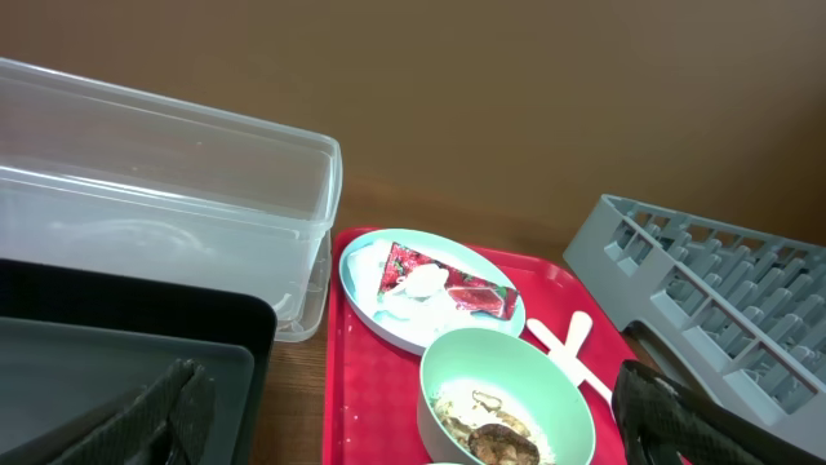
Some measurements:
Your fingertips get to the red tray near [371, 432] if you move the hand 3 cm left, 16 cm down and 12 cm forward.
Only counting the approach direction, the pale blue plate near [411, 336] is forward of the fingertip plane by 21 cm.
